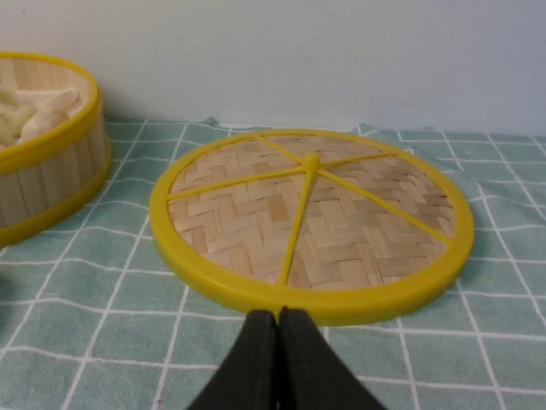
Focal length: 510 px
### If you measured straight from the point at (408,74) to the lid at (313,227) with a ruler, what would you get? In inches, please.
10.2 inches

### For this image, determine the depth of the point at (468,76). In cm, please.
54.3 centimetres

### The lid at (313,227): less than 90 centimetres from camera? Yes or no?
yes

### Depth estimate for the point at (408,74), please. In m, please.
0.545 metres

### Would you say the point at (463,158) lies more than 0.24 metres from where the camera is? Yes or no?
yes

